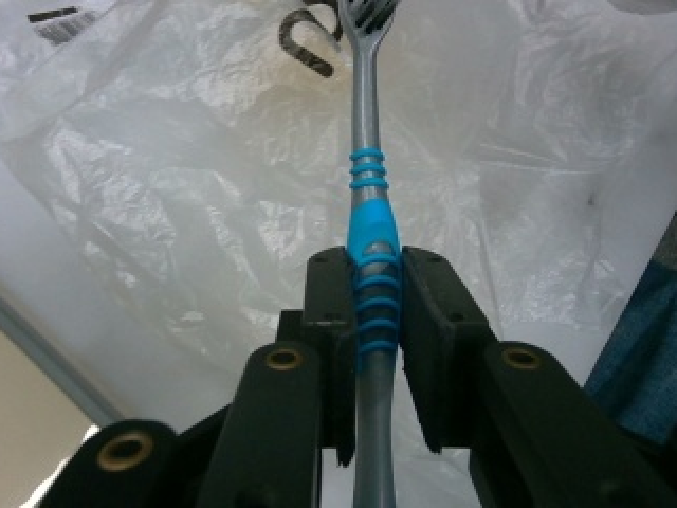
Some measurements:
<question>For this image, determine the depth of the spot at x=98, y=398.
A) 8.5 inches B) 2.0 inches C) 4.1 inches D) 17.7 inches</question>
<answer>A</answer>
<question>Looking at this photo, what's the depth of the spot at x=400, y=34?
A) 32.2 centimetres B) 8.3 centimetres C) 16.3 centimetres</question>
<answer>A</answer>
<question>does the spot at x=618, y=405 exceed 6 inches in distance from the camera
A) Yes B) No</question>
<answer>A</answer>
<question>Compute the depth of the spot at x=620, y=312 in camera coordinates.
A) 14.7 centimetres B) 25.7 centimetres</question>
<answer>B</answer>
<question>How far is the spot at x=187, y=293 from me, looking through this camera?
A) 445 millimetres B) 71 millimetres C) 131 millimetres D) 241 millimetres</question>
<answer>D</answer>
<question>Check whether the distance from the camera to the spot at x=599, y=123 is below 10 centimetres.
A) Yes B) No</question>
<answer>B</answer>
